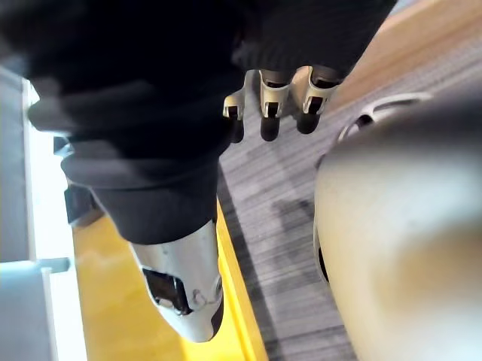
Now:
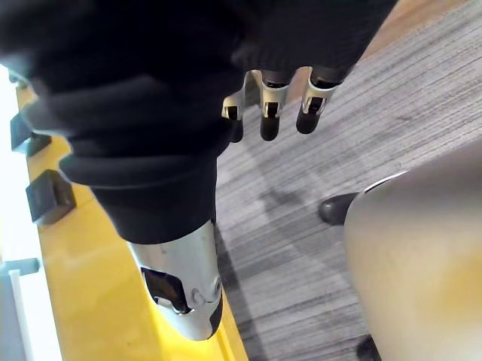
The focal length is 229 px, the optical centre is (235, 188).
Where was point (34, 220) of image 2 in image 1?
[69, 222]
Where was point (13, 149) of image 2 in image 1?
[55, 152]
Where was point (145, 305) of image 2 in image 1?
hidden
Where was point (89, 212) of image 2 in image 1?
hidden
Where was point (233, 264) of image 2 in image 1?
[259, 279]
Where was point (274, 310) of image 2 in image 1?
[301, 332]
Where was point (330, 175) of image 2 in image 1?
hidden
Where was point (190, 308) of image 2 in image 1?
on the gripper
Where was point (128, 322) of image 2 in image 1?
[152, 330]
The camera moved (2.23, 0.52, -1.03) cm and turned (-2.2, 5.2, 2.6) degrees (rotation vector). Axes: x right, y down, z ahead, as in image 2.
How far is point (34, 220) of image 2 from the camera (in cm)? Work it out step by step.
Same point in image 1: (69, 222)
Lens distortion: small
With the camera's turn undone = (69, 222) rotated by (2.2, -5.2, -2.6) degrees = (38, 224)
Parallax in x = 38 - 34 = 4 px, too small to triangulate
Estimated depth ~ 57.9 cm
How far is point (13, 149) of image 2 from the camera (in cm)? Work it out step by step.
Same point in image 1: (55, 152)
Lens distortion: small
With the camera's turn undone = (55, 152) rotated by (2.2, -5.2, -2.6) degrees = (15, 149)
Parallax in x = 15 - 13 = 2 px, too small to triangulate
Estimated depth ~ 62.8 cm
